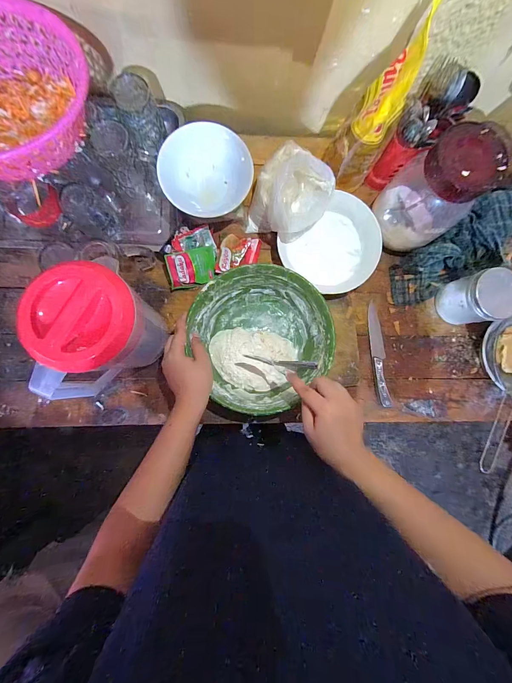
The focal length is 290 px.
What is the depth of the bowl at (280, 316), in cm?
51.8
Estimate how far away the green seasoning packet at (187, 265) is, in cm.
55.6
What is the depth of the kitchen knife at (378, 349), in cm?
58.0
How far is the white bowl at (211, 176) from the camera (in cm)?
51.0
